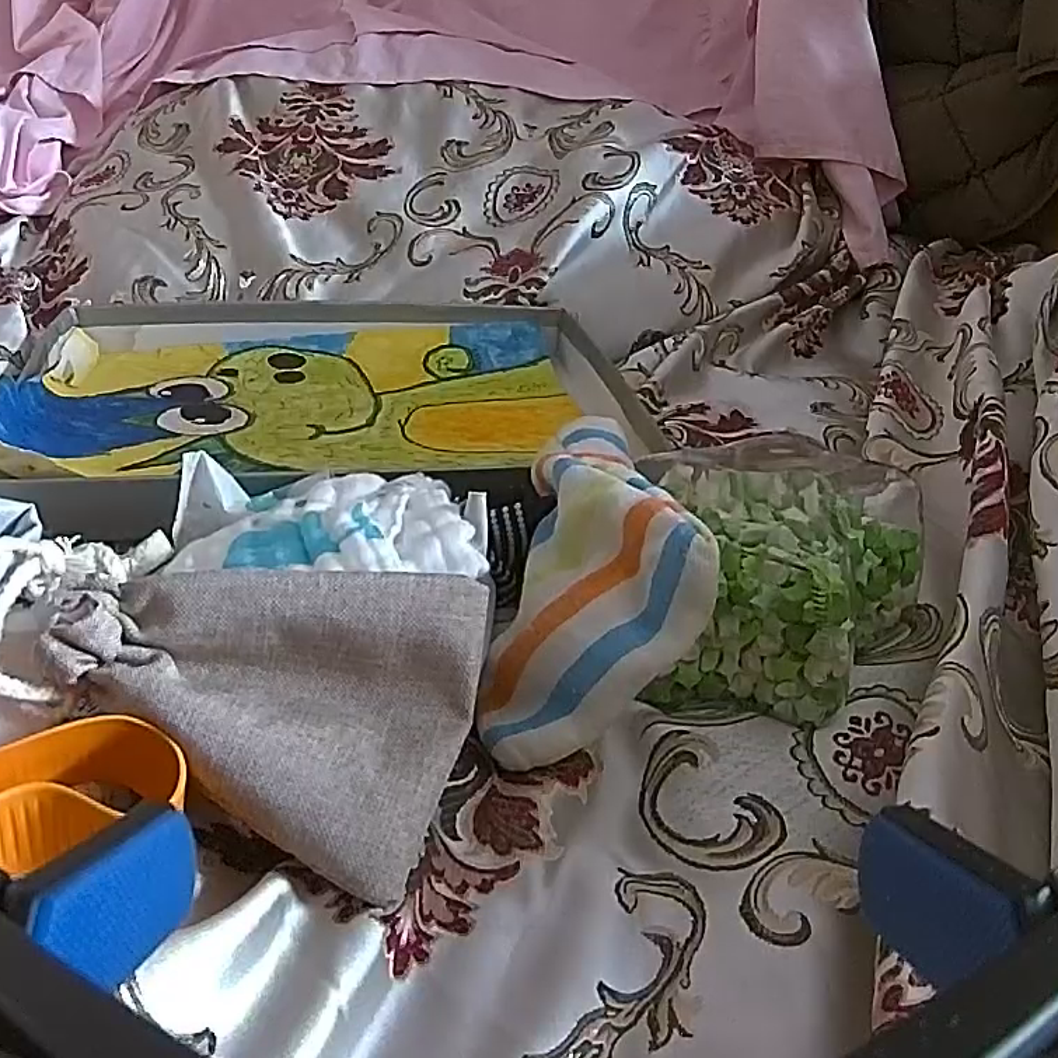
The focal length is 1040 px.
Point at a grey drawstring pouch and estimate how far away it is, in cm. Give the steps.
Position in the image: (315, 699)
Edges: (61, 597), (457, 755)
Apparent span = √((457 − 61)² + (755 − 597)²) = 426 px
True span ≈ 13.6 cm
Depth = focal length × true span ÷ apparent span = 1040 × 13.6 ÷ 426 = 33.2 cm
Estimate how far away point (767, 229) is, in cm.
80.4
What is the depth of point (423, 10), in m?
1.03
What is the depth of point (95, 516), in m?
0.47
